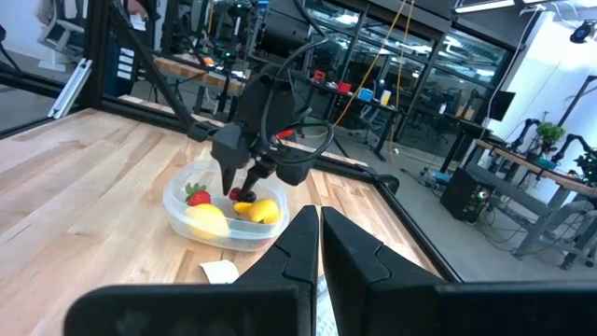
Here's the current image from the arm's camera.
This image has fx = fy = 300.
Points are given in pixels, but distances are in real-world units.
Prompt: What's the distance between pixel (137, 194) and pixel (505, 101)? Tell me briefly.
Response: Looks like 415 cm.

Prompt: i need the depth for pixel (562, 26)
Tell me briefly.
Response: The depth is 377 cm.

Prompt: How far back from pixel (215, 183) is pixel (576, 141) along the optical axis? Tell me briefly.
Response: 256 cm farther.

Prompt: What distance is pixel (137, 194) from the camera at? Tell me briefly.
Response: It's 45 cm away.

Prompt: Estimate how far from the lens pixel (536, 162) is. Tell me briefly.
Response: Roughly 295 cm.

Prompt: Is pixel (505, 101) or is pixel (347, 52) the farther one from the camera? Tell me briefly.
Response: I think pixel (347, 52).

